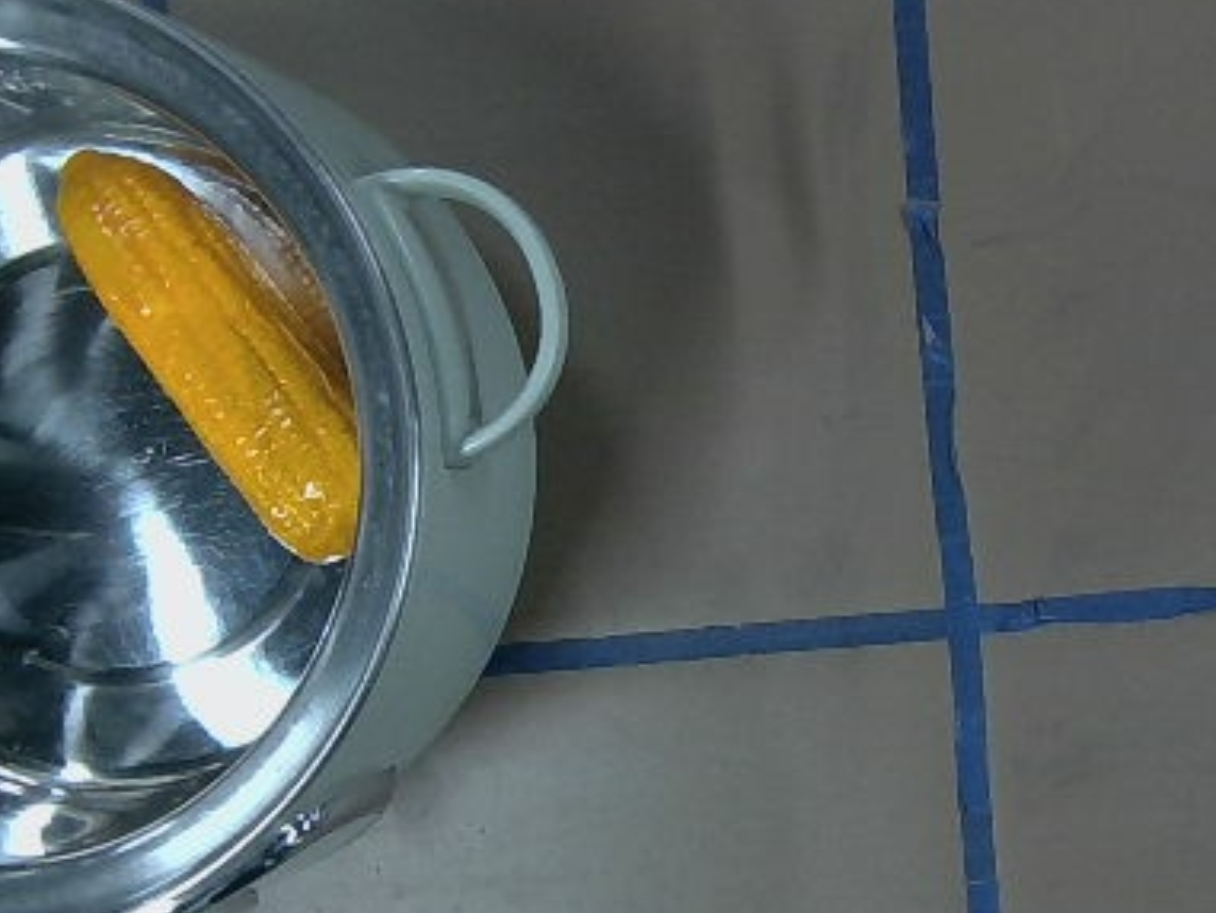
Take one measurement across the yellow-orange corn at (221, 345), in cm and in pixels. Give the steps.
Actual size ≈ 4.2 cm
Endpoints: (165, 387), (289, 296)
Apparent size = √((289 - 165)² + (387 - 296)²) = 154 px
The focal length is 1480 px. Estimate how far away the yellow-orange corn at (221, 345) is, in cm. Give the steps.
Distance = focal length × actual size / apparent size = 1480 × 4.2 / 154 = 40.4 cm
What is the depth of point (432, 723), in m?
0.40
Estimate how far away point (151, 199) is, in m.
0.41
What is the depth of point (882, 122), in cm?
46.7
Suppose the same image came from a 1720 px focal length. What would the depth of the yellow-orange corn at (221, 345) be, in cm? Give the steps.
Distance = focal length × actual size / apparent size = 1720 × 4.2 / 154 = 46.9 cm
